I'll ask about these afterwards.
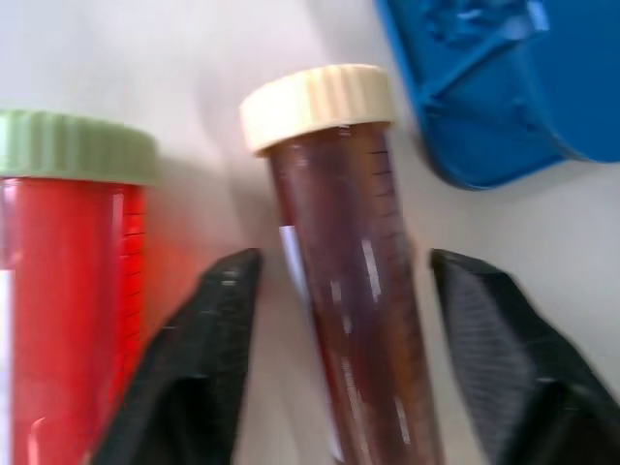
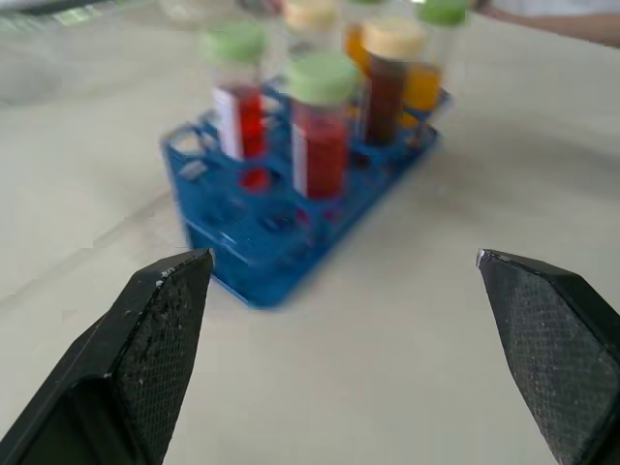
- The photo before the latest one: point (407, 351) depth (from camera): 9.1 cm
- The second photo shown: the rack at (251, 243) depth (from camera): 21.0 cm
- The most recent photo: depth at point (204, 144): 26.5 cm
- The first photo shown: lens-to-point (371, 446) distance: 9.2 cm
